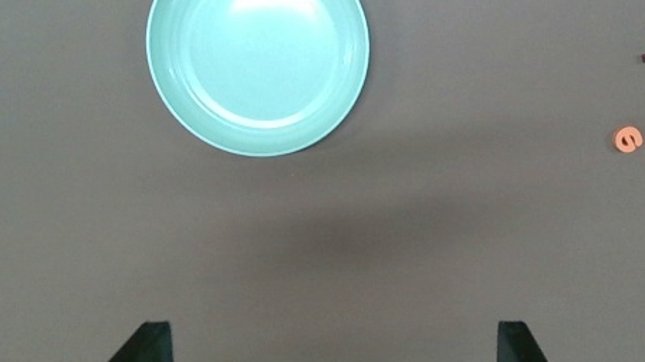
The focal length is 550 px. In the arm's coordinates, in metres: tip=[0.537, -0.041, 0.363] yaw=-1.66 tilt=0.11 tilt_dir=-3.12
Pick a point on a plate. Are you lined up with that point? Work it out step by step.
Plate: at (257, 34)
Spot straight below the gripper: (355, 113)
Gap right in the image: about -0.087 m
Gap up in the image: about 0.077 m
Image right, in the arm's axes = (cos(yaw), sin(yaw)) = (cos(-1.66), sin(-1.66)) = (-0.089, -0.996)
Image up, in the arm's axes = (-sin(yaw), cos(yaw)) = (0.996, -0.089)
Move = gap right * image right + gap up * image up = -0.087 * (-0.089, -0.996) + 0.077 * (0.996, -0.089) = (0.084, 0.080) m
New position = tip + move = (0.537, -0.041) + (0.084, 0.080) = (0.621, 0.039) m
Distance to move = sqrt(0.084^2 + 0.080^2) = 0.116 m
Lined up (within 0.02 m)? 0.116 >= 0.02, so no
